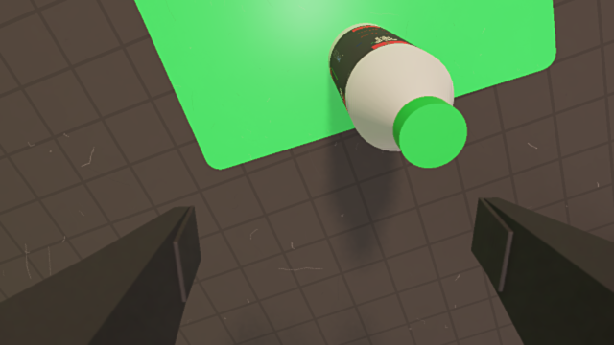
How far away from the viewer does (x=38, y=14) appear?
0.339 m

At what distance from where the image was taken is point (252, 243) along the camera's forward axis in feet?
1.422

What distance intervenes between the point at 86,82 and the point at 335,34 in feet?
0.673

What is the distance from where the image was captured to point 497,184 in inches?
16.54

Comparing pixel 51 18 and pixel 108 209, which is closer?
pixel 51 18

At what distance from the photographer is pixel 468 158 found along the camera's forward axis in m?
0.407

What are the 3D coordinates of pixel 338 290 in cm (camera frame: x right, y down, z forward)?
(3.2, 12.3, 46.2)

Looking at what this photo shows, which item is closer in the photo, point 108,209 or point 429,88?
point 429,88

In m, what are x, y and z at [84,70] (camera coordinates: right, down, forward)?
(-0.179, -0.082, 0.358)

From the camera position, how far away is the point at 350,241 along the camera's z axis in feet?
1.436

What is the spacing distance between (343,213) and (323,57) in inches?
5.85

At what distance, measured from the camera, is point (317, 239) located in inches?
17.12

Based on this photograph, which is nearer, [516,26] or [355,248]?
[516,26]

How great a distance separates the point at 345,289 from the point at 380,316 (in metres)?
0.054

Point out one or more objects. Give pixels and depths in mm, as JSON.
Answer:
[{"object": "bottle", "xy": [397, 95], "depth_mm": 214}]

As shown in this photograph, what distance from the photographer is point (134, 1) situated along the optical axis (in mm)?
339

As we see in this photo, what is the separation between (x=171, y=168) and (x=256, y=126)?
86mm

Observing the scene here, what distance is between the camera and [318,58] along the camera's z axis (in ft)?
1.187
